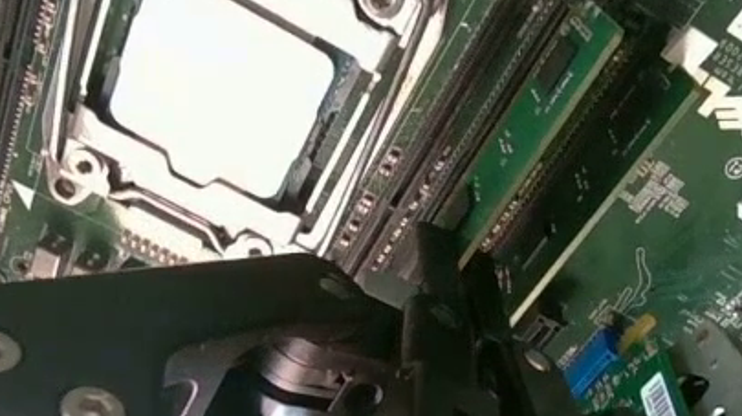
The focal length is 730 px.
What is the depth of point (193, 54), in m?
0.158
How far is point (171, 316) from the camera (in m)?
0.093
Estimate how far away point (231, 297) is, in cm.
10.3
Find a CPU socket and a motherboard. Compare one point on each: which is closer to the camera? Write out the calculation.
CPU socket: pixel (244, 59), depth ≈ 15.7 cm
Motherboard: pixel (676, 92), depth ≈ 13.0 cm
Comparison: 13.0 < 15.7
Closer: motherboard
